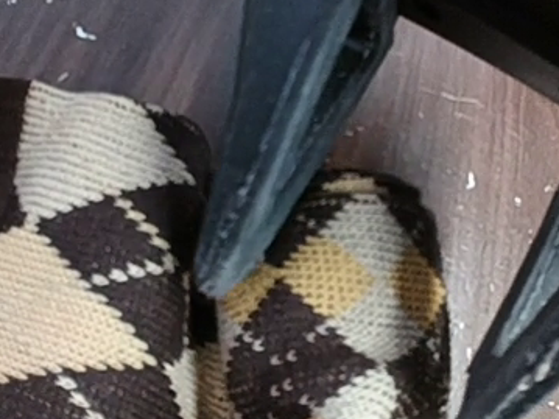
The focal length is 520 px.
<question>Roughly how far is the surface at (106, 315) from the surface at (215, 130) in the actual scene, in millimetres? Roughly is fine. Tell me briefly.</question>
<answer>About 67 mm, straight-line.</answer>
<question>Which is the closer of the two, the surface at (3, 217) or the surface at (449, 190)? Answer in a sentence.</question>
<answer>The surface at (3, 217) is the nearer one.</answer>
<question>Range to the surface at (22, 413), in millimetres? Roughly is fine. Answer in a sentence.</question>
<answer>It's roughly 73 mm from the lens.</answer>
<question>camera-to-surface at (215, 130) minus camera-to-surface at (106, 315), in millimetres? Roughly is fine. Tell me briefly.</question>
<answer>by 53 mm</answer>
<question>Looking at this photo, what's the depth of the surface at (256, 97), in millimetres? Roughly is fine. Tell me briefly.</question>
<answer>75 mm from the camera.</answer>
